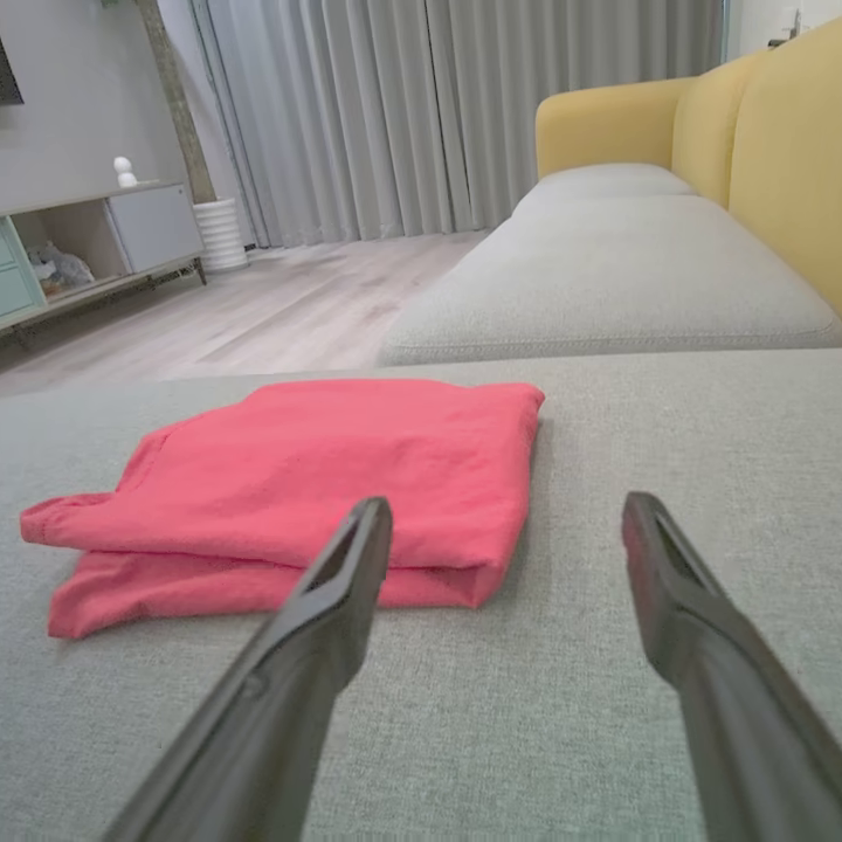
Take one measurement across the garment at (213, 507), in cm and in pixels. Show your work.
Actual span ≈ 22.5 cm
Edges: (21, 523), (530, 483)
Span in the image = √((530 − 21)² + (523 − 483)²) = 511 px
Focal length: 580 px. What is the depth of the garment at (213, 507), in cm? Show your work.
Distance = focal length × actual span ÷ span in the image = 580 × 22.5 ÷ 511 = 25.5 cm
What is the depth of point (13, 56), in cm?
221.9
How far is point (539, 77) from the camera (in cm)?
314.8
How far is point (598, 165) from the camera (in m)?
2.442
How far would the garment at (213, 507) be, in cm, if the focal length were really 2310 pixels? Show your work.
Distance = focal length × actual span ÷ span in the image = 2310 × 22.5 ÷ 511 = 101.7 cm
